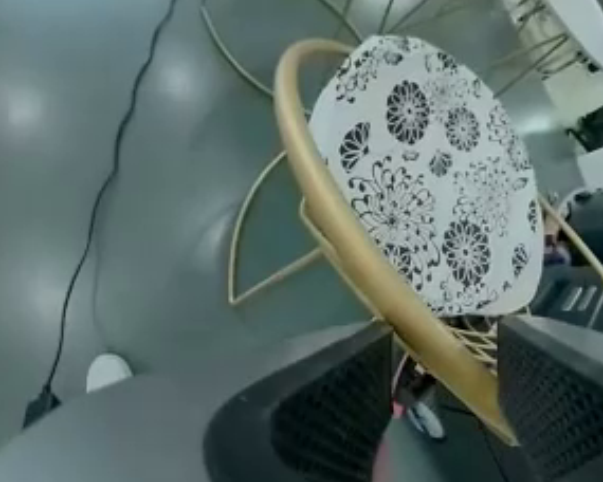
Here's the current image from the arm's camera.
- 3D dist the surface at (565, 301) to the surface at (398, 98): 60.4 centimetres
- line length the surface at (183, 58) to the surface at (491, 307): 90.5 centimetres
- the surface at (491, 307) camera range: 39.3 centimetres
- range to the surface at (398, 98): 37.8 centimetres
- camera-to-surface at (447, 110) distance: 43.3 centimetres
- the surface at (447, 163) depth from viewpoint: 42.6 centimetres
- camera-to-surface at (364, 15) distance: 102.2 centimetres
